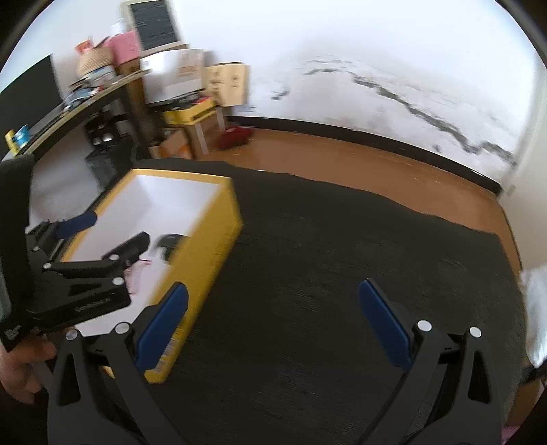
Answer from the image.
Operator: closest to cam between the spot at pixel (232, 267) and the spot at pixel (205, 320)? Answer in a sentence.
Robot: It looks like the spot at pixel (205, 320) is nearer.
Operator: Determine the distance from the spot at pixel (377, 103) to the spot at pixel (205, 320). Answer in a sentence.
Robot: That's roughly 148.2 cm.
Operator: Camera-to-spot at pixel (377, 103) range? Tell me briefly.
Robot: 110.4 cm.
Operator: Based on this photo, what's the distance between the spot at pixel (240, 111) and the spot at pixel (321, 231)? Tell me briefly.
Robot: Straight line: 156.9 cm.
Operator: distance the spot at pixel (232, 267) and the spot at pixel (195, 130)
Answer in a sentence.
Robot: It's about 120.3 cm.
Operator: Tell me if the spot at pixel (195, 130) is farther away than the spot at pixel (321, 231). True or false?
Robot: true
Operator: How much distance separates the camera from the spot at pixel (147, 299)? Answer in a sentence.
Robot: Its depth is about 28.4 cm.
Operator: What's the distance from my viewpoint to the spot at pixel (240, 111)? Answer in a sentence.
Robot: Its depth is about 154.8 cm.
